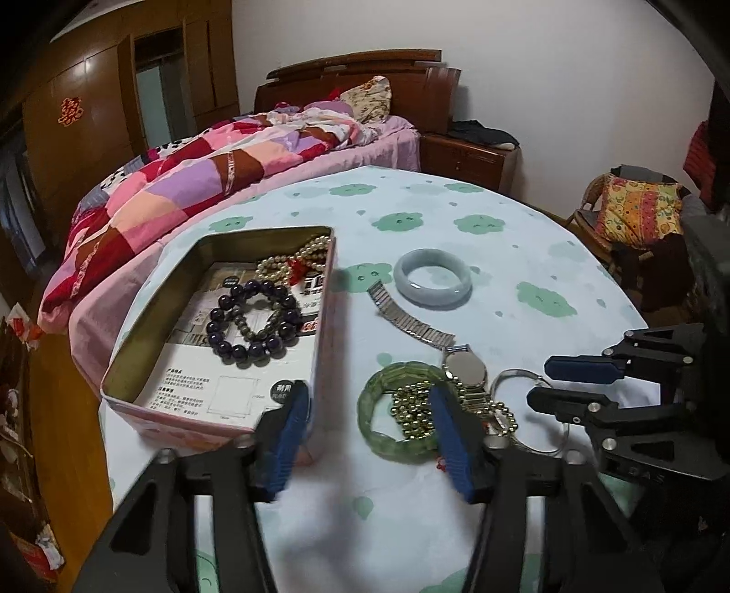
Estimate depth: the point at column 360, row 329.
22.1 centimetres from the camera.
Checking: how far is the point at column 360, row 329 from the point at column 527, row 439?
14.9 centimetres or so.
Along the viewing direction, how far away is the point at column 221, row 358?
Maybe 19.5 centimetres.
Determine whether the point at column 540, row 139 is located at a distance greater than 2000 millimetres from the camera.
Nope.
